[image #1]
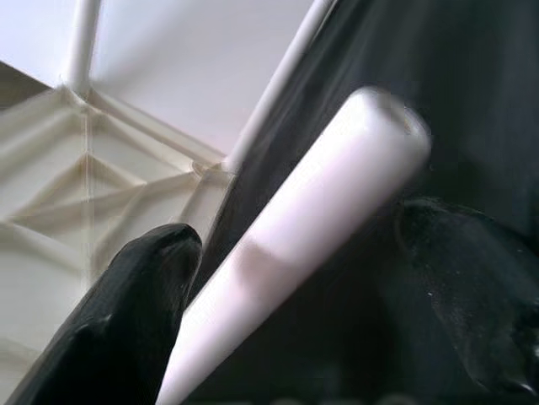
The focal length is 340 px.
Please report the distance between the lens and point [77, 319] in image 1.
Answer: Approximately 60 millimeters.
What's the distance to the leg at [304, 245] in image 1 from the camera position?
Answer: The camera is 103 millimeters from the leg at [304, 245] in image 1.
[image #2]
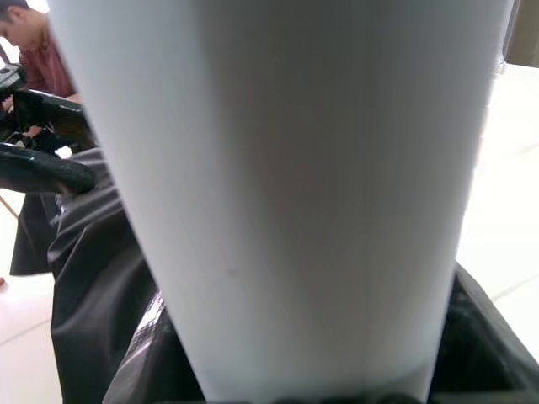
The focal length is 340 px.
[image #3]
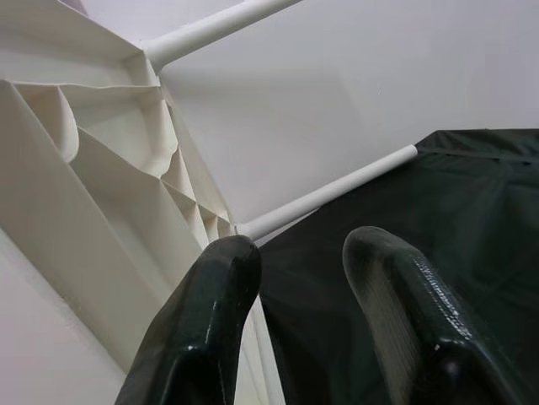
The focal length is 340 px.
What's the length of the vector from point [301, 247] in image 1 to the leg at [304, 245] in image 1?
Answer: That's roughly 1 millimeter.
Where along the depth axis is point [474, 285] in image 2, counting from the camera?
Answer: Maybe 66 millimeters.
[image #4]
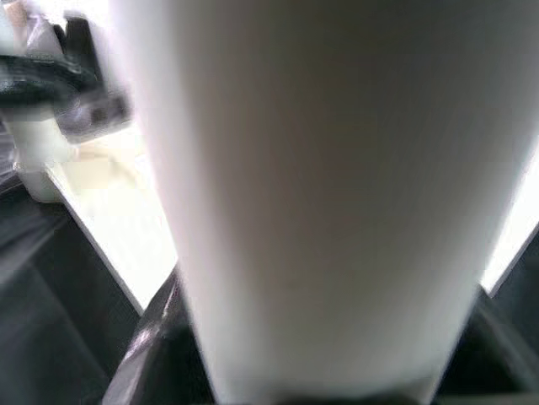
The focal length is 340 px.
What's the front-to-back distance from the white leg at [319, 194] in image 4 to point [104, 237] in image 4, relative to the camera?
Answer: 191 millimeters, approximately.
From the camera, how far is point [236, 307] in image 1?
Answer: Somewhere near 123 millimeters.
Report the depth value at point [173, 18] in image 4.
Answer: Estimated at 39 millimeters.
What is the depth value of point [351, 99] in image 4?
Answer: Point [351, 99] in image 4 sits about 39 millimeters away.
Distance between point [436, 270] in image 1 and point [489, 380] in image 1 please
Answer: About 24 millimeters.
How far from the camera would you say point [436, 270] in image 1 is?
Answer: 81 millimeters.
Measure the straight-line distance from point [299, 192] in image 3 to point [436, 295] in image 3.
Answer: approx 658 millimeters
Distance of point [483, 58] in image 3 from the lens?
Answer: That's 813 millimeters.
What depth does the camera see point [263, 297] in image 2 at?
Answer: Point [263, 297] in image 2 sits about 55 millimeters away.
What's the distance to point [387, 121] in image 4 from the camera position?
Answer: The depth is 40 millimeters.
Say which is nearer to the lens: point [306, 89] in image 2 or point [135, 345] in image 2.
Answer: That's point [306, 89] in image 2.
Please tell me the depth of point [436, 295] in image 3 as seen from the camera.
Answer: The depth is 63 millimeters.
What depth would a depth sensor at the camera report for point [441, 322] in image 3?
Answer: The camera is 59 millimeters from point [441, 322] in image 3.
